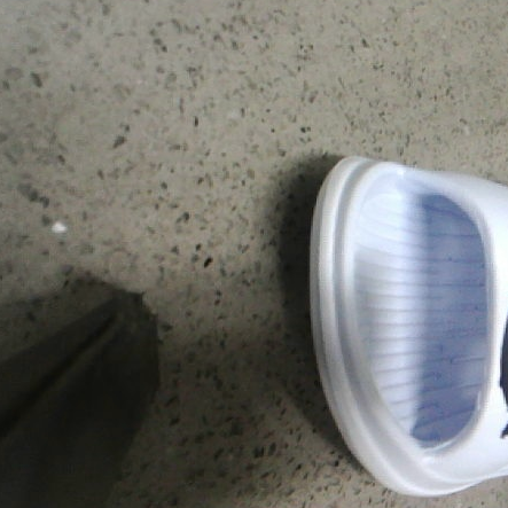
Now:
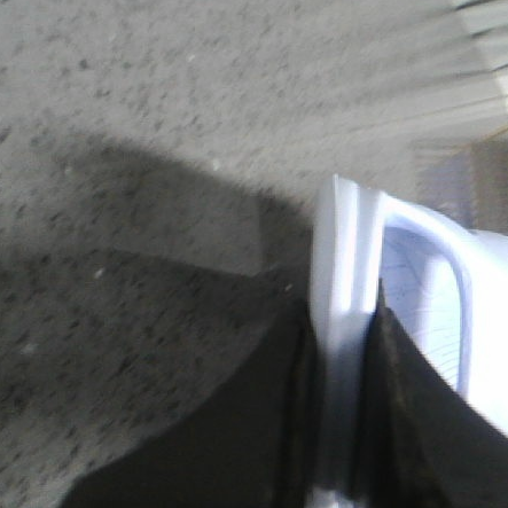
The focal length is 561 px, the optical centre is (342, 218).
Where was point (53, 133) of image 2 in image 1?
[346, 95]
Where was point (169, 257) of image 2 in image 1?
hidden
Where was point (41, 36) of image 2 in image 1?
[338, 18]
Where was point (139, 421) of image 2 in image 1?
hidden
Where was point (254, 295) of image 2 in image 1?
hidden
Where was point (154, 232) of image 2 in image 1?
hidden
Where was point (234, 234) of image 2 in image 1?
hidden
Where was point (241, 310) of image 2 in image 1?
hidden
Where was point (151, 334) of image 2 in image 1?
hidden
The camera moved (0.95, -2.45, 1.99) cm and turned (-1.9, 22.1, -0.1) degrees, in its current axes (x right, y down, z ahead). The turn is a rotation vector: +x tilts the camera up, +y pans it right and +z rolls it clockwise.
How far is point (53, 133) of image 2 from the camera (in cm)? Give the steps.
Same point in image 1: (346, 95)
Lens distortion: small
Without the rotation = (346, 95) rotated by (1.9, -22.1, 0.1) degrees = (118, 65)
Shift in y = 65 − 133 = -68 px
Pixels from centre = 65 − 218 = -153 px
Depth = (focal length × move down − pixels from centre × move ahead) ÷ shift = (561 × (-2.45) − (-153) × 1.99) ÷ (-68) = (-1374.45 − (-304.47)) ÷ (-68) = -1069.98 ÷ (-68) = 15.7 cm
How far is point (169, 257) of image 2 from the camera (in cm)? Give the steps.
Same point in image 1: hidden, so can't triangulate
Estimated depth ≈ 19.0 cm
